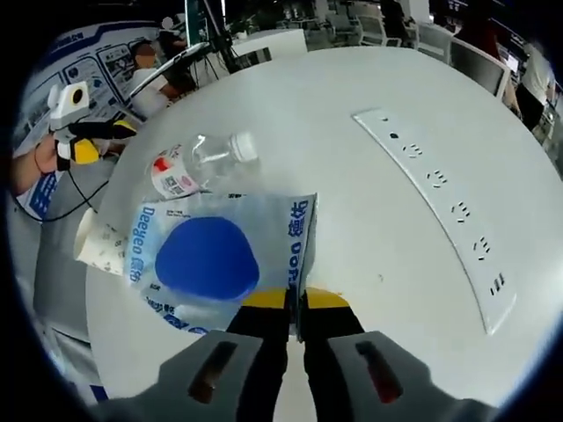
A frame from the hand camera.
camera-to-point at [172, 301] distance: 12 cm
dist the point at [380, 148] to the point at [341, 118]: 7 cm
distance from the point at [408, 294] to the point at [190, 136]: 37 cm
the point at [380, 148] observed depth: 18 cm
distance from the point at [172, 301] to the point at [411, 127]: 33 cm
